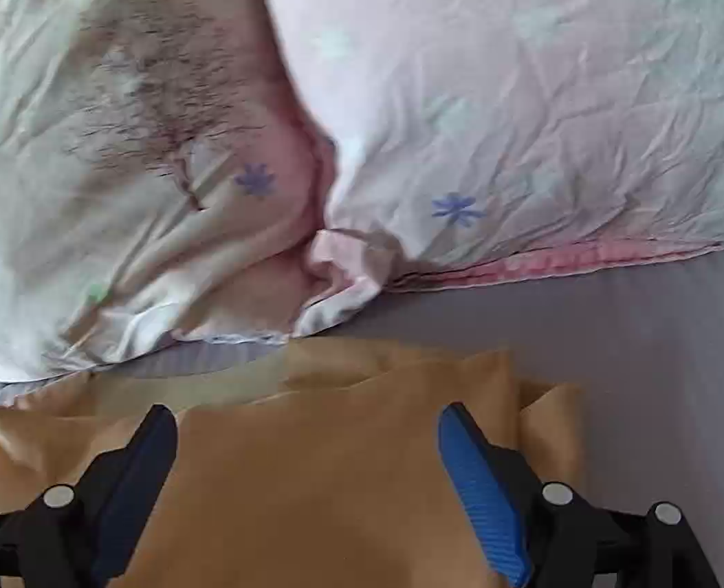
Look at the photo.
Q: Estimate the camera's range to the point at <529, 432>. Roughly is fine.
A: 7 inches.
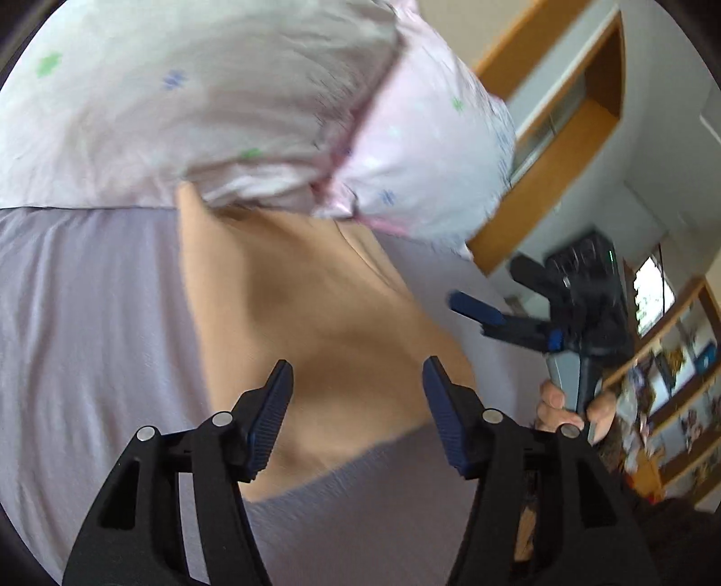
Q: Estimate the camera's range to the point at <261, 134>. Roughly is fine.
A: 9 inches.
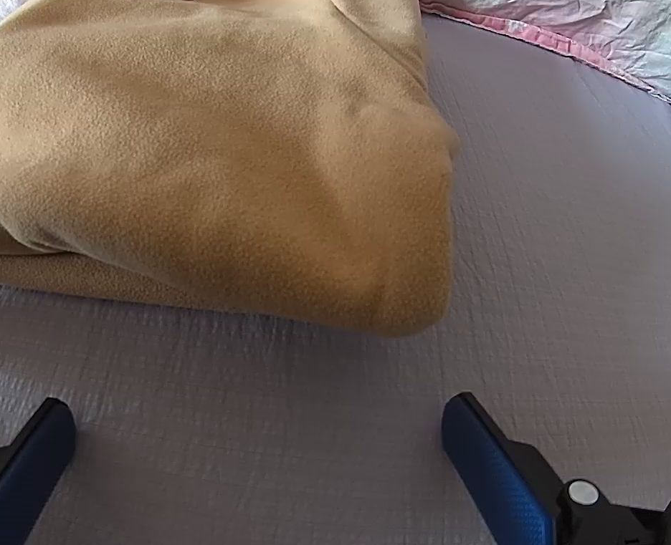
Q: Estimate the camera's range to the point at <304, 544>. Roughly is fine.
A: 4 inches.
